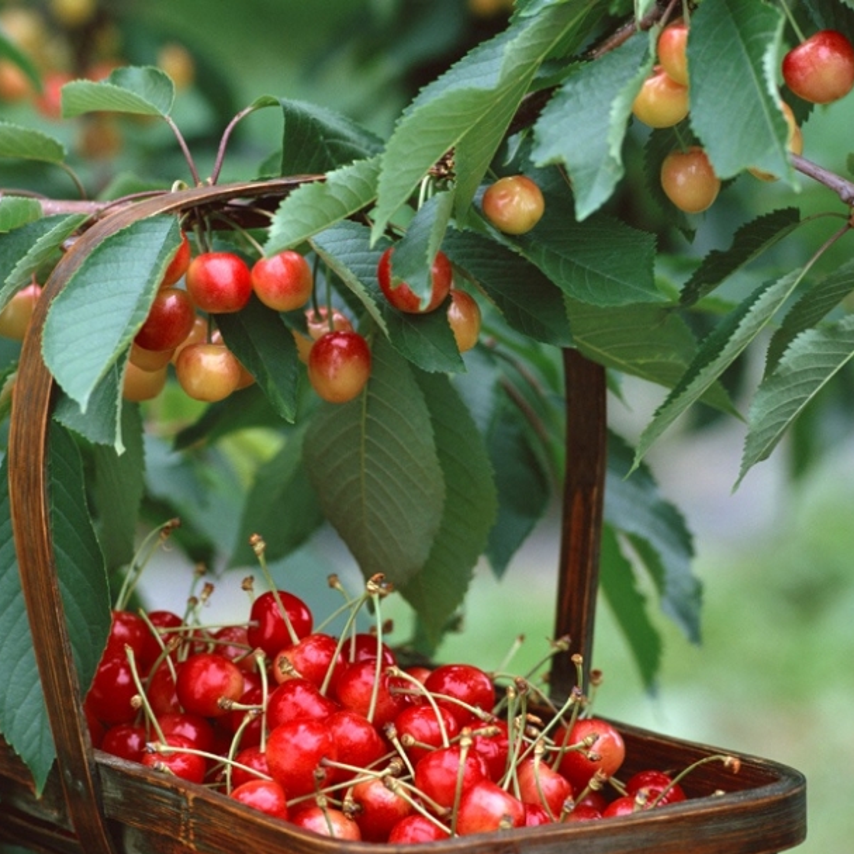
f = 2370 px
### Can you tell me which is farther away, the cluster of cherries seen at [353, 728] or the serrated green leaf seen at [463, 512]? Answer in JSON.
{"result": "serrated green leaf"}

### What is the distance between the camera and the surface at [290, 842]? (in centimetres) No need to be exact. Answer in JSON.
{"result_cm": 67}

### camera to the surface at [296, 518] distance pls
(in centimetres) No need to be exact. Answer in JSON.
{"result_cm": 99}

